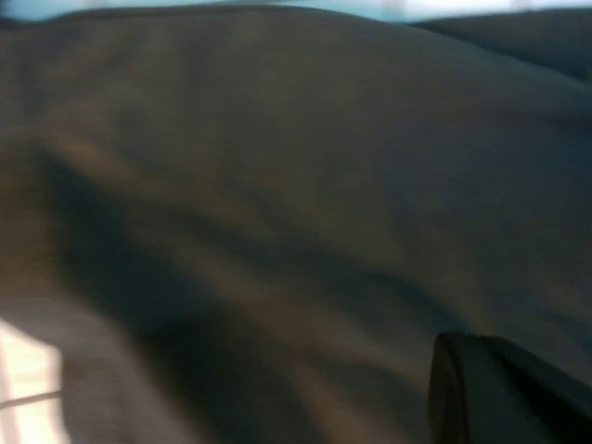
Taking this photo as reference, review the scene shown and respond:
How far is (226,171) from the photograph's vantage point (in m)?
0.178

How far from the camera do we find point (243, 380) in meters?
0.194

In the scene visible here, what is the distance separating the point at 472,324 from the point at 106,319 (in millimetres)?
130

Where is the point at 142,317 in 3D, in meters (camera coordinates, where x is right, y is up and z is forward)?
(-0.051, -0.032, 0.182)

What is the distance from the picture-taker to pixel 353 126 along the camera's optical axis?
0.186 m

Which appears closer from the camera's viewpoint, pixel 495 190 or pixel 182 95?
pixel 182 95

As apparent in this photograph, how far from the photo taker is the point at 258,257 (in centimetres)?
18.6

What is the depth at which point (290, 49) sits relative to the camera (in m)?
0.178

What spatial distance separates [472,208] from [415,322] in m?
0.045

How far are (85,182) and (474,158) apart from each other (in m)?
0.131

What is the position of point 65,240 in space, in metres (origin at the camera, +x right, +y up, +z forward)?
(-0.073, -0.006, 0.173)

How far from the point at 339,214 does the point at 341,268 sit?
1.9cm

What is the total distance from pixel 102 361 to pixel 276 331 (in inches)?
2.33

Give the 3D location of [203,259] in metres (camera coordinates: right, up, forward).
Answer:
(-0.030, -0.012, 0.182)

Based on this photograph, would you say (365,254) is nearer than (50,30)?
No

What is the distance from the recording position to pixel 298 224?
0.187 m

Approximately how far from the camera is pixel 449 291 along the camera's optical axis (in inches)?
7.95

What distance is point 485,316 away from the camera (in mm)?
209

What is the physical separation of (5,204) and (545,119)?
0.182 m

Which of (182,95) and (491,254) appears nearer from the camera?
(182,95)

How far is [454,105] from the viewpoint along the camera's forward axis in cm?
19.4
